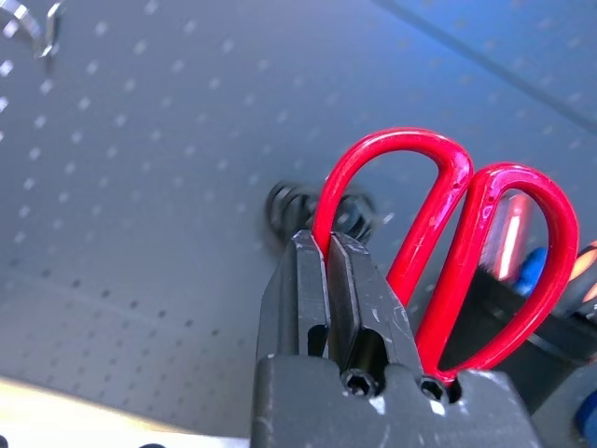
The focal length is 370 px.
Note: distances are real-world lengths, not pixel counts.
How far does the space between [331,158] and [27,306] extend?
0.278 meters

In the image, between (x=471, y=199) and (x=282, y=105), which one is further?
(x=282, y=105)

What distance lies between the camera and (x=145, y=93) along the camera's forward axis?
0.776 feet

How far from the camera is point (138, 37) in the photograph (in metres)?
0.223

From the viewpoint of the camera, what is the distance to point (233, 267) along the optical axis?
0.957ft

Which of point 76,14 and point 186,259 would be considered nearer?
point 76,14

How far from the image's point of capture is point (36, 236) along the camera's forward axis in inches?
10.99

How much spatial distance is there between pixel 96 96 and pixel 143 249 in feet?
0.371

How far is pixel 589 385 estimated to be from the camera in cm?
34.9

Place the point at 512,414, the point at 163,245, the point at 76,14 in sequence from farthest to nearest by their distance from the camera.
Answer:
the point at 163,245 → the point at 76,14 → the point at 512,414

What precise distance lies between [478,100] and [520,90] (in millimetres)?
28

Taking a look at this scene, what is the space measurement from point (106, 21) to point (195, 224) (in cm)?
13.9

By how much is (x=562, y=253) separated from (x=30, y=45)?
293mm

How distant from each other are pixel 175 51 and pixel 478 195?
202 millimetres

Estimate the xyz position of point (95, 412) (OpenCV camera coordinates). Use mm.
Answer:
(-193, 179, 352)

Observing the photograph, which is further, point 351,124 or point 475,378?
point 351,124

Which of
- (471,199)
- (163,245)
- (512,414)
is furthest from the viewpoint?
(163,245)

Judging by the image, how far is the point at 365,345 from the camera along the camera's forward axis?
7.8cm

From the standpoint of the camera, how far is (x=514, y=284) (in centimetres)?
25.7

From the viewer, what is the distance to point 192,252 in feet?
0.937

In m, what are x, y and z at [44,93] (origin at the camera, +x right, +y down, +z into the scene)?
(-0.163, -0.085, 0.236)

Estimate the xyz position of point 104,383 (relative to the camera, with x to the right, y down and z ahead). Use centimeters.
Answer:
(-17.9, 14.7, 34.1)

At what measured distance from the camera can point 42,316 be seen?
1.018ft
